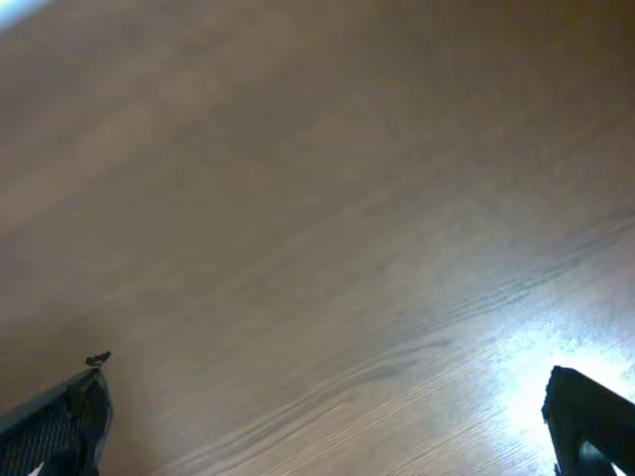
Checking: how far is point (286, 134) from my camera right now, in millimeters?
It's roughly 354 mm from the lens.
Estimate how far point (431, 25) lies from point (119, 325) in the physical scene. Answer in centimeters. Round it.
Roughly 36 cm in a straight line.
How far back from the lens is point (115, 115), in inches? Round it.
Around 14 in.
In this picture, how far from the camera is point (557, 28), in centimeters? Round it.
Point (557, 28) sits about 35 cm away.
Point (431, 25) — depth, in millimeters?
That's 353 mm.
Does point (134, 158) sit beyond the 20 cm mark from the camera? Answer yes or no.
Yes.
